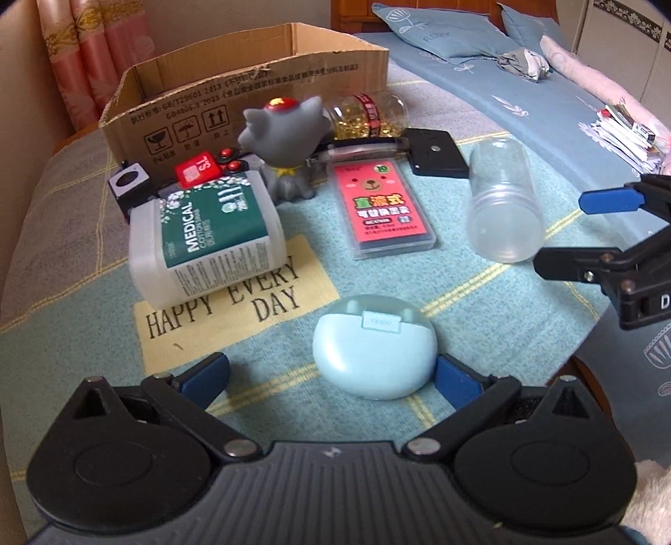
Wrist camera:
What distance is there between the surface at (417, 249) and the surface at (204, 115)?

About 7.4 inches, straight-line.

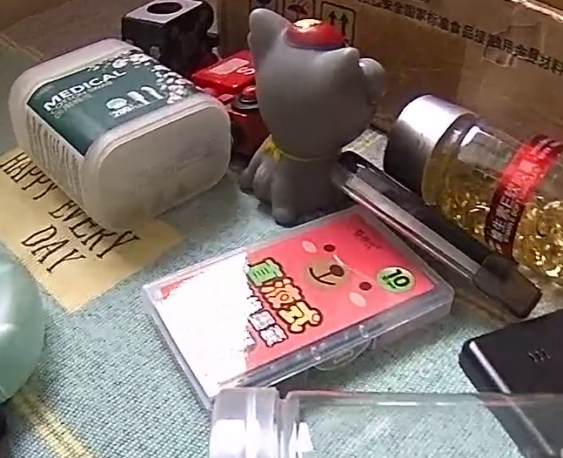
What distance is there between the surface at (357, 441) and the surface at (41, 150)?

About 7.5 inches, straight-line.

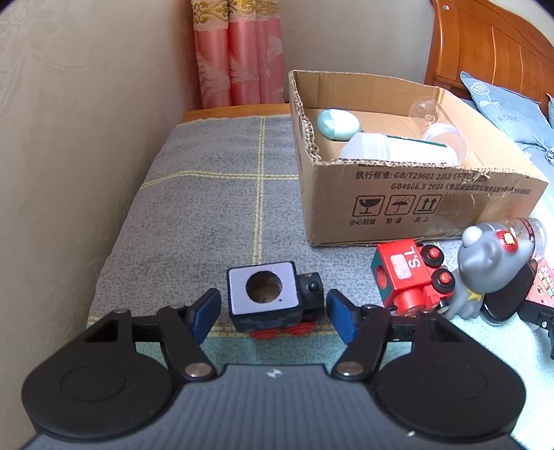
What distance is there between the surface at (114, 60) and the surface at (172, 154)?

About 5.7 inches, straight-line.

